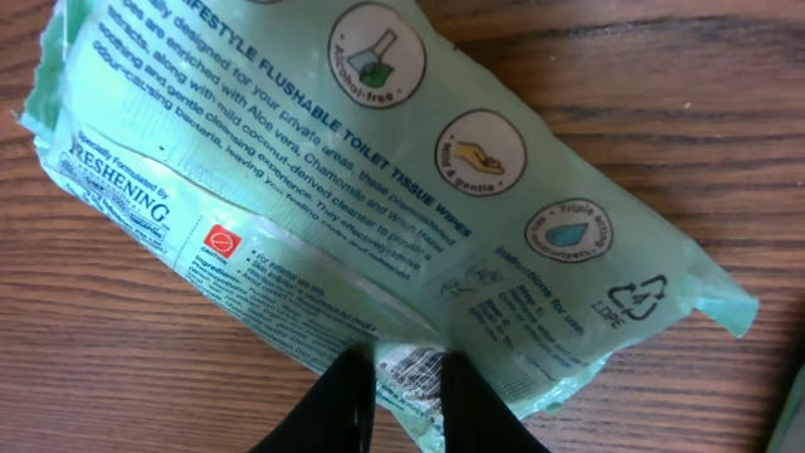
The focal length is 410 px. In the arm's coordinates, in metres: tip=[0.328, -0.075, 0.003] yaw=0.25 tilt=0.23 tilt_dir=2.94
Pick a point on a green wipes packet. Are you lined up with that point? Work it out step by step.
Green wipes packet: at (320, 162)
Where the gripper would land: (399, 371)
Error right in the picture: about -0.011 m
Error up in the picture: about 0.051 m
Picture right, in the arm's axes = (cos(yaw), sin(yaw)) = (cos(0.25), sin(0.25)) = (0.969, 0.247)
Picture up, in the arm's axes = (-sin(yaw), cos(yaw)) = (-0.247, 0.969)
Move = error right * picture right + error up * picture up = -0.011 * (0.969, 0.247) + 0.051 * (-0.247, 0.969) = (-0.023, 0.047) m
New position = tip + move = (0.328, -0.075) + (-0.023, 0.047) = (0.305, -0.028) m
Distance to move = sqrt((-0.023)^2 + 0.047^2) = 0.052 m
Lined up (within 0.02 m)? 0.052 >= 0.02, so no
